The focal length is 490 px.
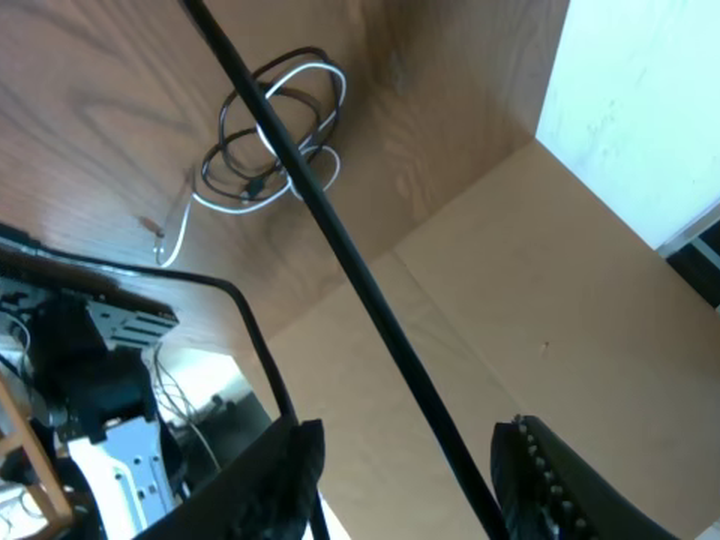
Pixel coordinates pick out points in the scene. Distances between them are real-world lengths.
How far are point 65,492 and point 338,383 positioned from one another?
128.1 cm

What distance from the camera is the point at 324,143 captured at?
61.9 cm

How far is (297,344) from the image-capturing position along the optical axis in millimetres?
1054

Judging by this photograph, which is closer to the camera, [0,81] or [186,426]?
[0,81]

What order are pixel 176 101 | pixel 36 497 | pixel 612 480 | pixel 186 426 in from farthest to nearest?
pixel 186 426
pixel 36 497
pixel 612 480
pixel 176 101

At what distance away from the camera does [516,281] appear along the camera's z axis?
986 millimetres

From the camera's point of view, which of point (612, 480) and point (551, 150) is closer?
point (612, 480)

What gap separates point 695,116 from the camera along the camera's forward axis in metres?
0.626

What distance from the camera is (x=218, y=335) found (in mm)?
888

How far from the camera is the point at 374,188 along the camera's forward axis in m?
0.794

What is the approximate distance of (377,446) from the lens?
0.965 meters

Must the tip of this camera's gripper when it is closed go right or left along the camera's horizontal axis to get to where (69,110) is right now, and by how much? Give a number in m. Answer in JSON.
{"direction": "left", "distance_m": 0.229}

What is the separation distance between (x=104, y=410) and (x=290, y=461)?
0.448 metres

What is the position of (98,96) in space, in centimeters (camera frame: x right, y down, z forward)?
(-20.2, -13.5, 39.8)

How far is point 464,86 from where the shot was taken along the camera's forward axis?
70.5cm

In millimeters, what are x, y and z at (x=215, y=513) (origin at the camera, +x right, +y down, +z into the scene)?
(-18, 30, 62)

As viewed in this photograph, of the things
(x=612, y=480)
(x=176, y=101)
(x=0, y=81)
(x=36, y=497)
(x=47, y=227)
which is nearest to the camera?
(x=0, y=81)

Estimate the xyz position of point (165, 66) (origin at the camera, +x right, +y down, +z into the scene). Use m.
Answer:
(-0.156, -0.164, 0.410)

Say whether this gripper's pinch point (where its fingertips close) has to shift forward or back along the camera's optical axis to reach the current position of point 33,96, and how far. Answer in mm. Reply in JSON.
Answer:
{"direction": "forward", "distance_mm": 276}

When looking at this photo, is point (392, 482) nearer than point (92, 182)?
No

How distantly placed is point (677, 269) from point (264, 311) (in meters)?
0.815

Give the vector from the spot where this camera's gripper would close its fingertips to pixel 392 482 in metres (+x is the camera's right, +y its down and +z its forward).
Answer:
(0.055, 0.377, 0.845)

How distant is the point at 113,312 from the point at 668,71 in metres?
0.773

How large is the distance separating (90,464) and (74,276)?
20.0 centimetres

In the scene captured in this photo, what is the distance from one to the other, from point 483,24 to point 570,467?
654mm

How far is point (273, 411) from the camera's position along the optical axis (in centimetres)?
103.1

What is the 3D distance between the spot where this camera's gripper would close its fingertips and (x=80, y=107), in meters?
0.409
